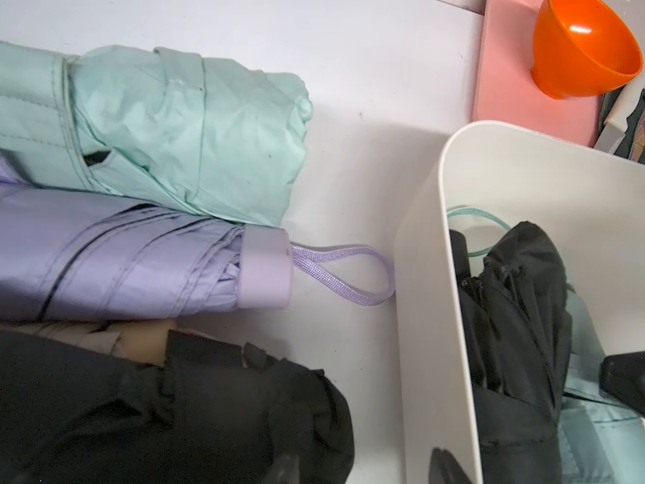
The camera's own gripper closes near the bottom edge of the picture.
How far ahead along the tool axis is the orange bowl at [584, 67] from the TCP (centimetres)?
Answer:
27.8 centimetres.
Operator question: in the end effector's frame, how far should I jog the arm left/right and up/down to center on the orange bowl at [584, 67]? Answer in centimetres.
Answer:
Right: 19.7 centimetres; up: 11.8 centimetres.
